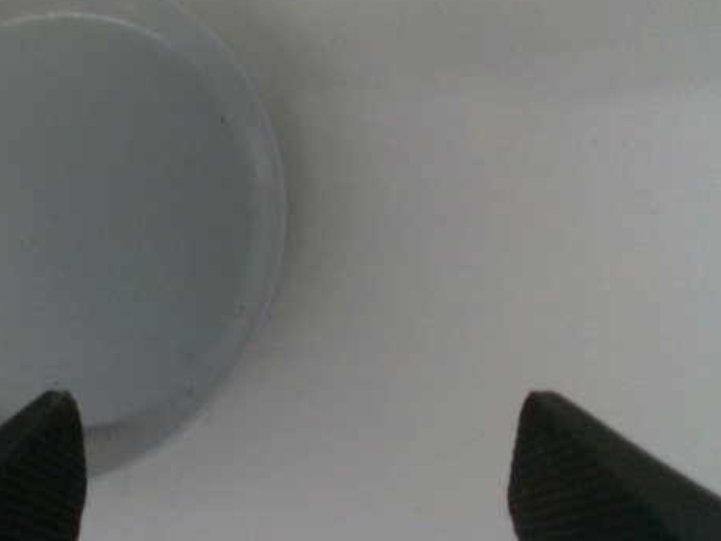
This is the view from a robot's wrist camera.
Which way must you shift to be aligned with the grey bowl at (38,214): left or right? left
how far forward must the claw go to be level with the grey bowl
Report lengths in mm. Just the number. 154
